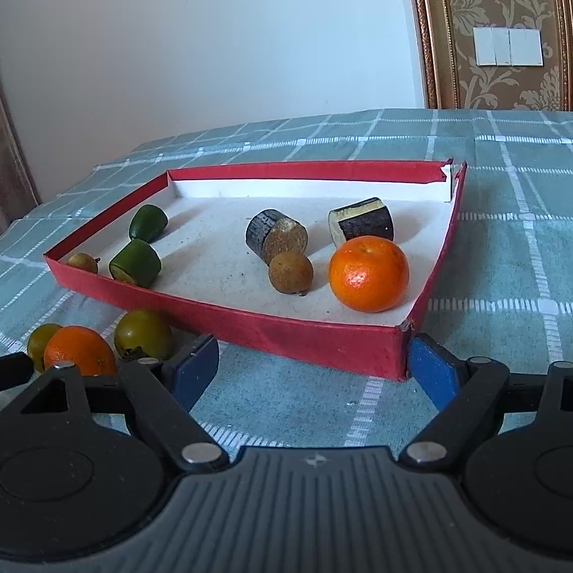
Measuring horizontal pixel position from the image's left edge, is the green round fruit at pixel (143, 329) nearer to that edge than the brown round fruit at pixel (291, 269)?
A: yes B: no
A
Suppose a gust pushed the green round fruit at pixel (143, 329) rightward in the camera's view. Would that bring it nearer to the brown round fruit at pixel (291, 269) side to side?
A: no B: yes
B
